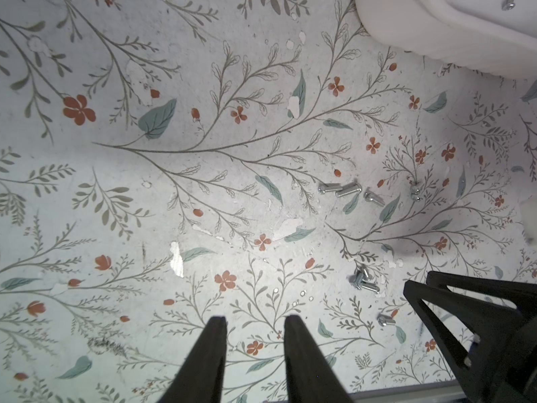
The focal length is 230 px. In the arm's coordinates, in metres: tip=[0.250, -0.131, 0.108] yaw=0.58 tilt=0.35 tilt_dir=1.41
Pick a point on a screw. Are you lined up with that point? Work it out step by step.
Screw: at (354, 188)
Going straight down, the gripper lands at: (230, 237)
Gap right in the image: about 0.113 m
Gap up in the image: about 0.036 m
Image right, in the arm's axes = (cos(yaw), sin(yaw)) = (cos(0.58), sin(0.58)) = (0.836, 0.548)
Image up, in the arm's axes = (-sin(yaw), cos(yaw)) = (-0.548, 0.836)
Move = gap right * image right + gap up * image up = 0.113 * (0.836, 0.548) + 0.036 * (-0.548, 0.836) = (0.075, 0.092) m
Target = tip + move = (0.250, -0.131) + (0.075, 0.092) = (0.325, -0.039) m
Distance to move = sqrt(0.075^2 + 0.092^2) = 0.119 m
Lined up (within 0.02 m)? 0.119 >= 0.02, so no
